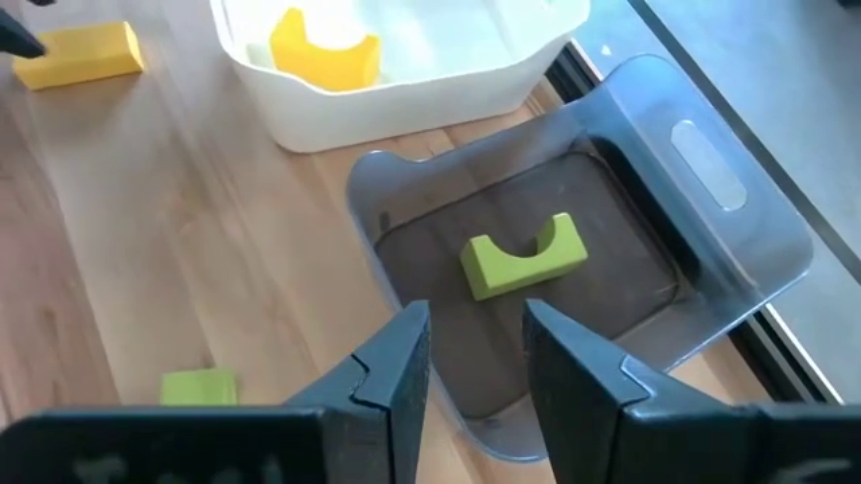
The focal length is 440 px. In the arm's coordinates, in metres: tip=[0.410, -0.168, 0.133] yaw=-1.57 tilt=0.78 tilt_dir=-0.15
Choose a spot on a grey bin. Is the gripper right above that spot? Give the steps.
Grey bin: at (700, 229)
Spot straight below the gripper: (421, 382)
Offset right in the image ~ 0.162 m
Offset up in the image ~ 0.087 m
Image right, in the arm's axes = (cos(yaw), sin(yaw)) = (cos(-1.57), sin(-1.57)) = (0.001, -1.000)
Image up, in the arm's axes = (-sin(yaw), cos(yaw)) = (1.000, 0.001)
Move = offset right * image right + offset up * image up = 0.162 * (0.001, -1.000) + 0.087 * (1.000, 0.001) = (0.087, -0.162) m
Goal = tip + move = (0.410, -0.168) + (0.087, -0.162) = (0.497, -0.330) m
Length of the move = sqrt(0.087**2 + (-0.162)**2) = 0.184 m
Lined up (within 0.02 m)? 0.184 >= 0.02, so no
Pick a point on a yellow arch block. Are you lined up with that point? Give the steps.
Yellow arch block: at (328, 69)
Spot straight below the gripper: (421, 382)
Offset right in the image ~ -0.065 m
Offset up in the image ~ 0.181 m
Image right, in the arm's axes = (cos(yaw), sin(yaw)) = (cos(-1.57), sin(-1.57)) = (0.001, -1.000)
Image up, in the arm's axes = (-sin(yaw), cos(yaw)) = (1.000, 0.001)
Move = offset right * image right + offset up * image up = -0.065 * (0.001, -1.000) + 0.181 * (1.000, 0.001) = (0.181, 0.065) m
Goal = tip + move = (0.410, -0.168) + (0.181, 0.065) = (0.591, -0.103) m
Length of the move = sqrt(0.181**2 + 0.065**2) = 0.192 m
Lined up (within 0.02 m)? 0.192 >= 0.02, so no
